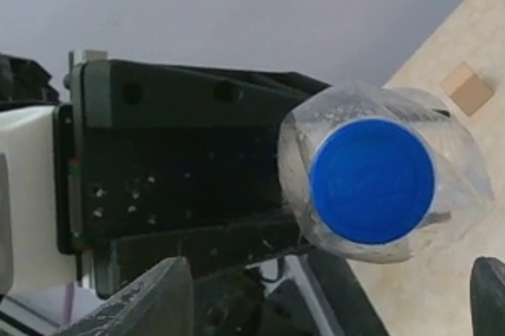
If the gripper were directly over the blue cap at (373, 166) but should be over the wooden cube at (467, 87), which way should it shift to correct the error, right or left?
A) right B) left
A
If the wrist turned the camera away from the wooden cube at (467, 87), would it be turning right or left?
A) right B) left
B
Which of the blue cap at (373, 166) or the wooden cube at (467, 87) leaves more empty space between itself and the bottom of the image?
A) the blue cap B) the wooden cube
B
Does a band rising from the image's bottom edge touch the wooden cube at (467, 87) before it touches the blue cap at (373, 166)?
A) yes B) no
B
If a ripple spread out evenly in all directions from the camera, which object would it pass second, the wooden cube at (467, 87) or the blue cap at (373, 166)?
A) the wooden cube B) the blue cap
A
